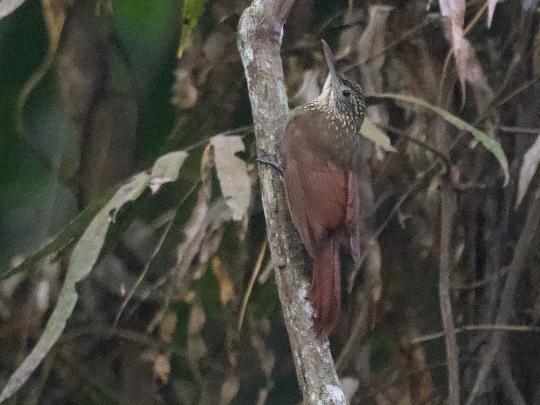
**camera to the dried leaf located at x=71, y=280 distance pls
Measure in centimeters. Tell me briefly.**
Around 73.1 cm.

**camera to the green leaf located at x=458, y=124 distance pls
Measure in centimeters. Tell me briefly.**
Around 75.5 cm.

